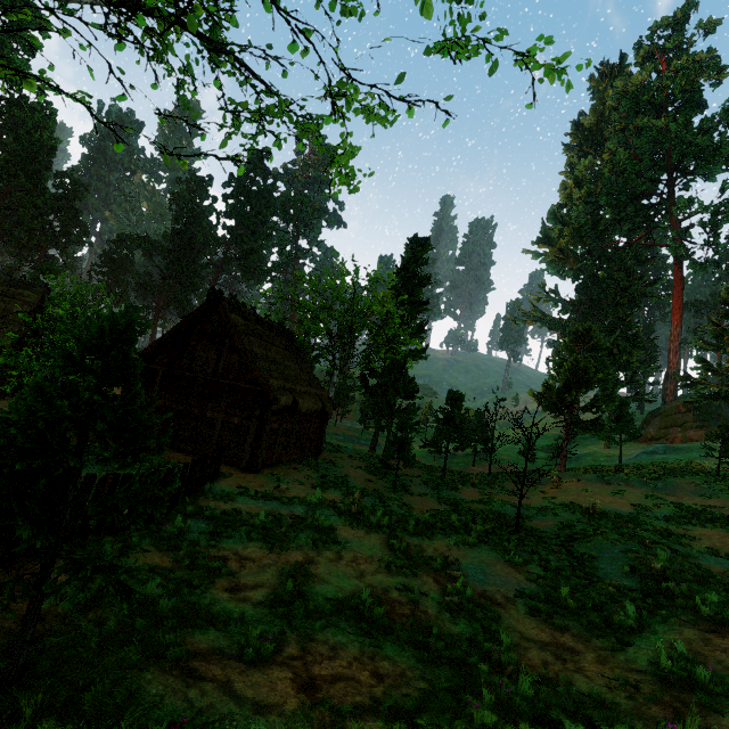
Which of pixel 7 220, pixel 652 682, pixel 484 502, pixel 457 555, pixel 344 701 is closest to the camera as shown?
pixel 344 701

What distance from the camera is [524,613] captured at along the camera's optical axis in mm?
8172

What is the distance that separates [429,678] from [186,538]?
6.20m

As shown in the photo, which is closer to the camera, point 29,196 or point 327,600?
point 327,600

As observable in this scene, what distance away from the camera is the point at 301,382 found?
70.6 feet

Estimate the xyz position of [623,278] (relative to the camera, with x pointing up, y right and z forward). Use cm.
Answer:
(1123, 3384, 4759)

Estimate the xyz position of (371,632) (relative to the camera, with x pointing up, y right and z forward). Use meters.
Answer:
(-4.61, 0.13, 6.27)

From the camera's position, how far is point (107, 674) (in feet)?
11.8

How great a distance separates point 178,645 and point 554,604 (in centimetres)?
822

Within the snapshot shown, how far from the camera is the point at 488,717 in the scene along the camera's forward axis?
4289 mm

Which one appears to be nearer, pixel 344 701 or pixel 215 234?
pixel 344 701

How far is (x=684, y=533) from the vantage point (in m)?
14.2

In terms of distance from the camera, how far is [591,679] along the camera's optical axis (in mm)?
5812

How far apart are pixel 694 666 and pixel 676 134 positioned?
6245cm

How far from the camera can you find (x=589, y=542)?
40.5ft

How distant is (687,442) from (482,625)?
167ft

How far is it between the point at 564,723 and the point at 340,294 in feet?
66.4

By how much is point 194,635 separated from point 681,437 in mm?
56061

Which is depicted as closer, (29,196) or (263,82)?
(263,82)

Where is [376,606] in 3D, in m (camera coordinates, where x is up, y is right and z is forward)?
(-4.54, 0.22, 6.83)

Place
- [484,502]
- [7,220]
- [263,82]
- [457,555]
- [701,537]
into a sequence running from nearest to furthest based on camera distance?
[263,82] → [457,555] → [701,537] → [484,502] → [7,220]

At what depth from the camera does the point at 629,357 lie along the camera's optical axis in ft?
149

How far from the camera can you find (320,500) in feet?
44.7
